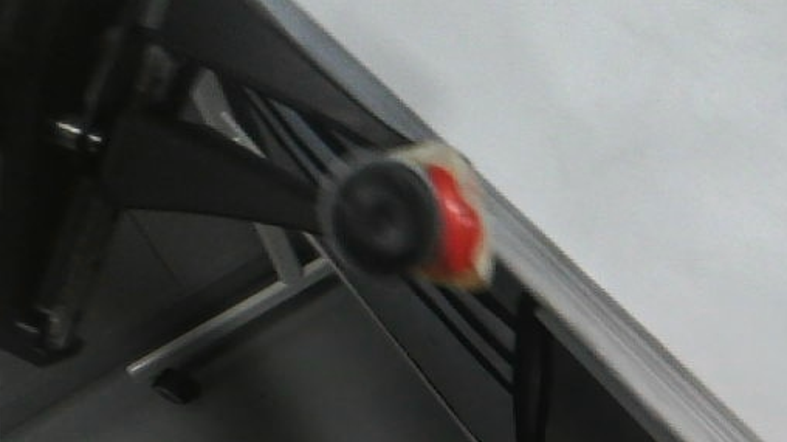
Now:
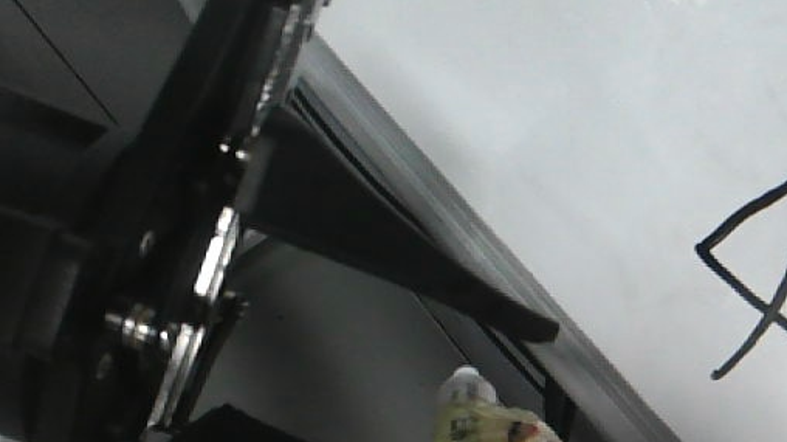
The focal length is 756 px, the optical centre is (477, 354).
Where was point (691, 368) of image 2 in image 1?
[623, 232]
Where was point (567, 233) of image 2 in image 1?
[515, 131]
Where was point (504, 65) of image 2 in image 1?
out of view
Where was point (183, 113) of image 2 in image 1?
moved
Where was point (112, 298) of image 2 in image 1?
moved
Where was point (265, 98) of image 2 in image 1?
out of view
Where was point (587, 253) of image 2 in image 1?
[532, 145]
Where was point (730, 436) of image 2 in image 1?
[658, 289]
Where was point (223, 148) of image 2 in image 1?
out of view
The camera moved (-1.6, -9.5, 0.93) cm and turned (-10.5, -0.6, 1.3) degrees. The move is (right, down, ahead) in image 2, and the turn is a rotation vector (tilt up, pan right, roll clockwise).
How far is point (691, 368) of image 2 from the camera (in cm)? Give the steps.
Same point in image 1: (623, 232)
Lens distortion: small
Without the rotation = (623, 232) rotated by (10.5, 0.6, -1.3) degrees = (634, 80)
Parallax in y = 80 − 368 = -288 px
Pixels from centre = 80 − 354 = -274 px
Depth = (focal length × move down − pixels from centre × move ahead) / parallax = (756 × (-9.5) − (-274) × 0.93) / (-288) = (-7182 − (-254.82)) / (-288) = -6927.18 / (-288) = 24.1 cm
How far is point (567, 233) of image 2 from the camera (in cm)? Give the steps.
Same point in image 1: (515, 131)
Lens distortion: small
Without the rotation = (515, 131) rotated by (10.5, 0.6, -1.3) degrees = (519, -31)
Parallax in y = -31 − 233 = -264 px
Pixels from centre = -31 − 354 = -385 px
Depth = (focal length × move down − pixels from centre × move ahead) / parallax = (756 × (-9.5) − (-385) × 0.93) / (-264) = (-7182 − (-358.05)) / (-264) = -6823.95 / (-264) = 25.8 cm
